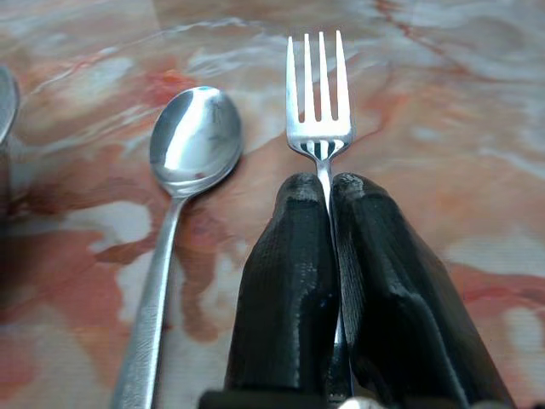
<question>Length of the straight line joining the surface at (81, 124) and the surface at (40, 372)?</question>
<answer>about 126 mm</answer>
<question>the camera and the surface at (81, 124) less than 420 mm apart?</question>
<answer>yes</answer>
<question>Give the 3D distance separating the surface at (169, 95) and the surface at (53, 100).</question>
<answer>about 69 mm</answer>
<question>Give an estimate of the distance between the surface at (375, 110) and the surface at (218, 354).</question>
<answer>about 133 mm</answer>
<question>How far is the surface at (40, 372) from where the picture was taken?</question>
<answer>about 94 mm</answer>
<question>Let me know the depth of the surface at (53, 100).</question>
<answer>about 198 mm</answer>
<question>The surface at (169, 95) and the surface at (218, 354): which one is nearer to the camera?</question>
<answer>the surface at (218, 354)</answer>
